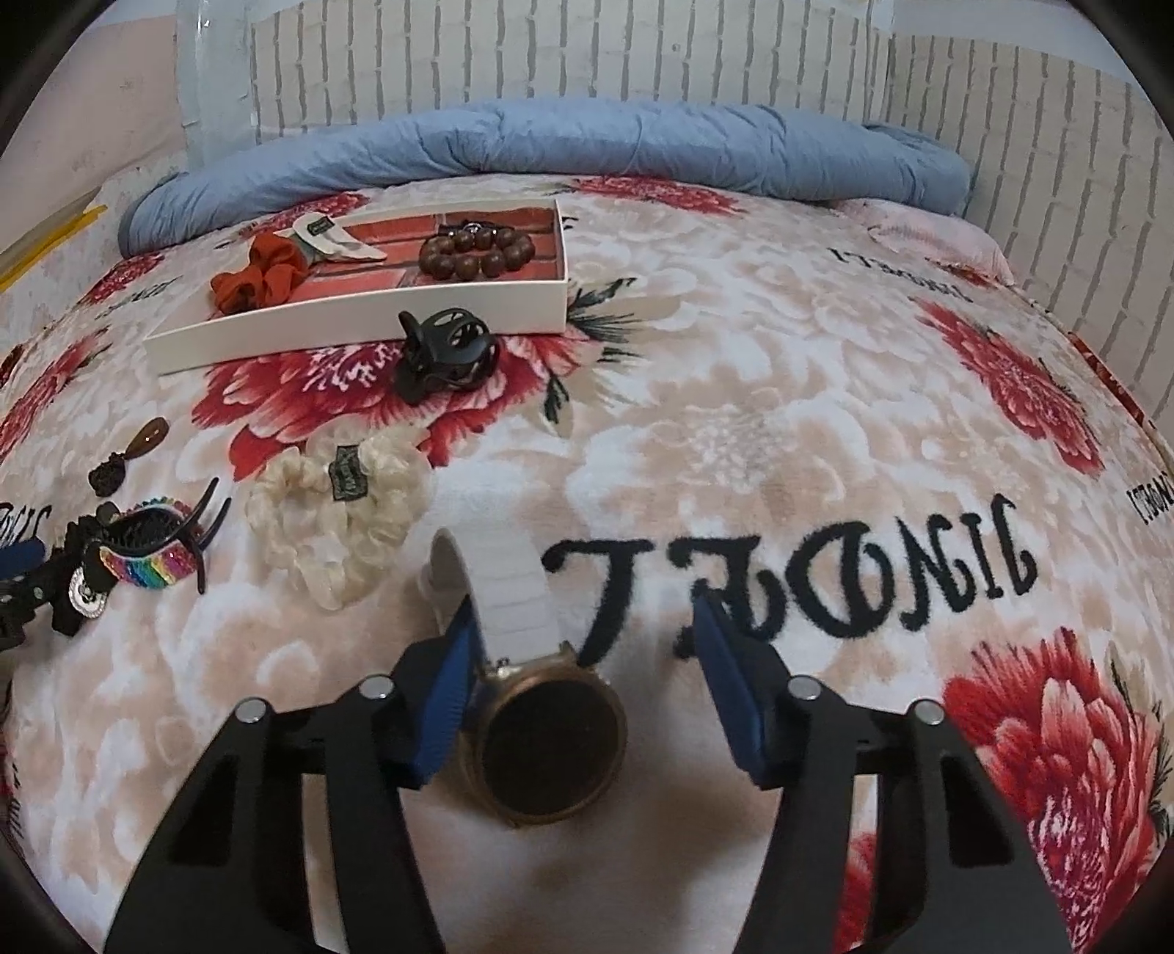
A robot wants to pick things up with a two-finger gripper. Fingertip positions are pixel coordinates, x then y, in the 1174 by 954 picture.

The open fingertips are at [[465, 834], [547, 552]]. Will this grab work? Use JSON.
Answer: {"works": true}

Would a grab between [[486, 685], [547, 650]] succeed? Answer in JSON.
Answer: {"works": false, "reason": "too_narrow"}

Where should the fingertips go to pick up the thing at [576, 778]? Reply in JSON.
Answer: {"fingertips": [[437, 691], [609, 641]]}

